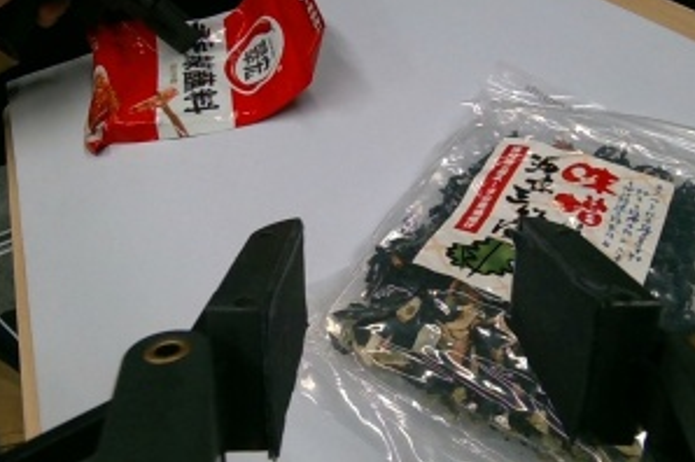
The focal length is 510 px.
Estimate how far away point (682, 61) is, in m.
0.384
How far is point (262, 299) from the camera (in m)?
0.072
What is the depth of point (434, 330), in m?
0.227
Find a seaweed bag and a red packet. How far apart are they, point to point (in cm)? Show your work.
Seaweed bag: at (665, 190), depth ≈ 27.4 cm
Red packet: at (166, 94), depth ≈ 40.3 cm
Offset in the image plane ≈ 33.3 cm
Depth offset = 40.3 − 27.4 = 12.9 cm
Distance = √(offset in the image plane² + depth offset²) = √(33.3² + 12.9²) = 35.7 cm
